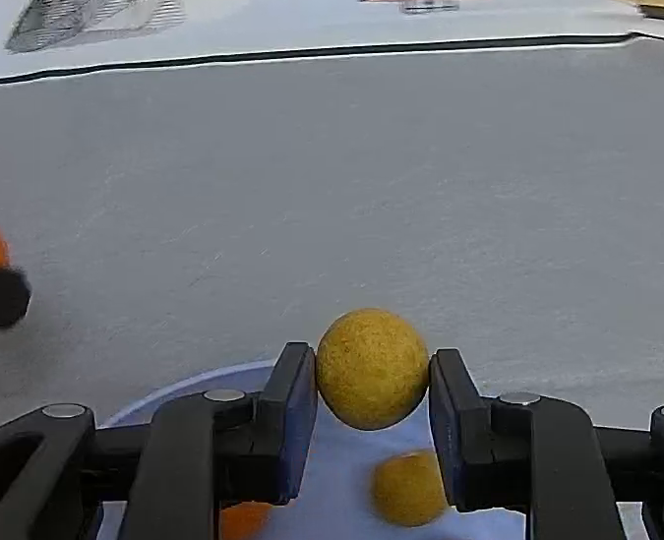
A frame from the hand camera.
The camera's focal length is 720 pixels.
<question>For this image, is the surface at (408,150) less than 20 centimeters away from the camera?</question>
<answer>No</answer>
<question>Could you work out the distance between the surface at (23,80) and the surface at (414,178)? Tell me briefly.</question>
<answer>Approximately 24.7 centimeters.</answer>
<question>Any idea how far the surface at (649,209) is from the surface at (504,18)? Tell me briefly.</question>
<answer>15.0 centimeters or so.</answer>
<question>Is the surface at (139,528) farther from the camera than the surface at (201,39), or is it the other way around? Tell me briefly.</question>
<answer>Looks like the surface at (201,39).</answer>
